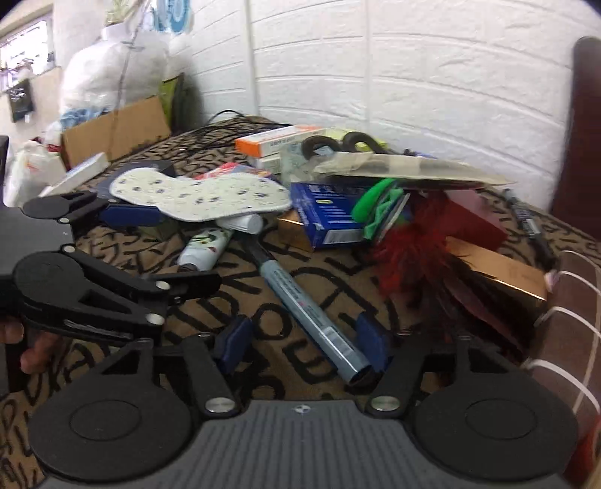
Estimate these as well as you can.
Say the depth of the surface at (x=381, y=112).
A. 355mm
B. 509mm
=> A
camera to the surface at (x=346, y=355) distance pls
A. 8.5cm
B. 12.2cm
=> B
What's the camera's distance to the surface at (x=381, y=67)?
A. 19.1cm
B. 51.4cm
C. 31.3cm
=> C
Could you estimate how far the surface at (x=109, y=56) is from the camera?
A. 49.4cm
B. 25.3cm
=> A
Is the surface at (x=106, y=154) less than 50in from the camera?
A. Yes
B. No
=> A
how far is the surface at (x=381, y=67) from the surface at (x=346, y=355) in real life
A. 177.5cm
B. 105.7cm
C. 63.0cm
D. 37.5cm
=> D
